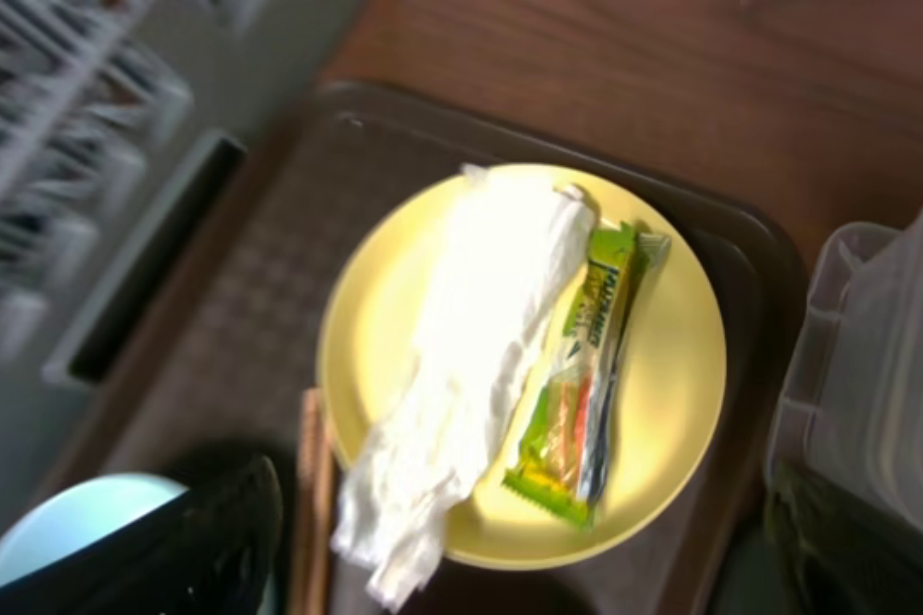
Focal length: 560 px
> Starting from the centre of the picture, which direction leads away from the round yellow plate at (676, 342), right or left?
Left.
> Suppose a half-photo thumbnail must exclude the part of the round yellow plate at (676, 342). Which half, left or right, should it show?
Left.
